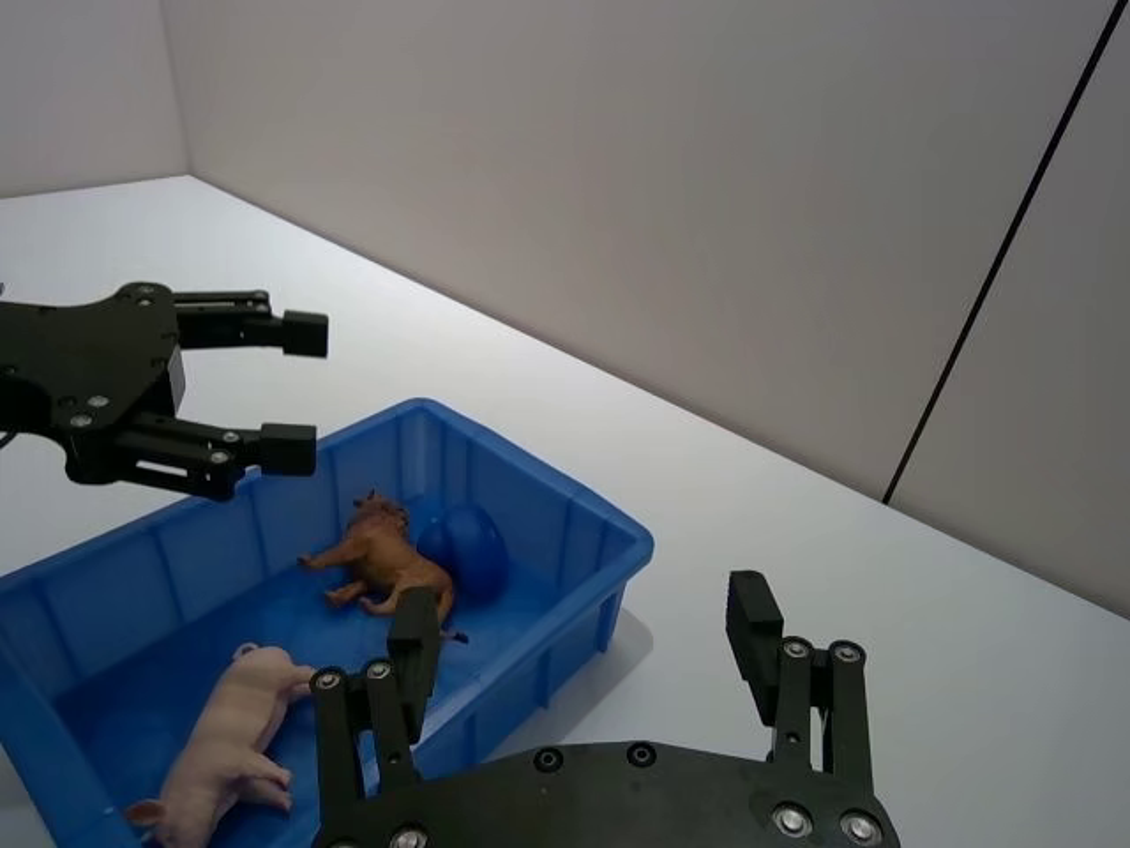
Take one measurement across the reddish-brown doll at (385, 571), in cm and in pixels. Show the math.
Physical size ≈ 4.9 cm
Edges: (339, 605), (417, 549)
Size in the image = √((417 − 339)² + (605 − 549)²) = 96 px
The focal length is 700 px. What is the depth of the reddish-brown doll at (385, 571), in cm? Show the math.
Distance = focal length × physical size ÷ size in the image = 700 × 4.9 ÷ 96 = 35.7 cm
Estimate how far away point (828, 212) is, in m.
0.47
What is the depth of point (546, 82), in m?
0.57
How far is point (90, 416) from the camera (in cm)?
21.7
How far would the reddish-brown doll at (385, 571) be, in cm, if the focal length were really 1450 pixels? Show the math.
Distance = focal length × physical size ÷ size in the image = 1450 × 4.9 ÷ 96 = 74.0 cm
